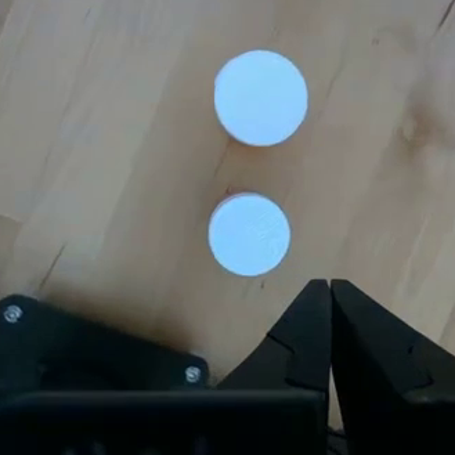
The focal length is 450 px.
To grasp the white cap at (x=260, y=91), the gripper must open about 4.4cm.
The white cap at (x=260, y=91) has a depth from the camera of 21.3cm.
